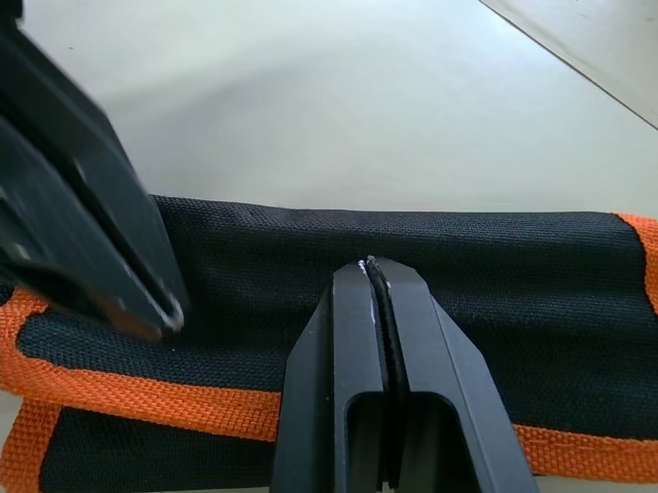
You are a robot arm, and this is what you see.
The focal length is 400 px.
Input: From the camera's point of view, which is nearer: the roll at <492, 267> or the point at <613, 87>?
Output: The roll at <492, 267>.
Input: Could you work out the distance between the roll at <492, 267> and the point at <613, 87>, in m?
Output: About 0.136 m.
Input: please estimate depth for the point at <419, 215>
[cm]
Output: About 11.9 cm.
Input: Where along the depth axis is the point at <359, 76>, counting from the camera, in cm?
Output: About 16.9 cm.
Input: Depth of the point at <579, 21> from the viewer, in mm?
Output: About 204 mm.
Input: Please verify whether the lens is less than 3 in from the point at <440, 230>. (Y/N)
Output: N.
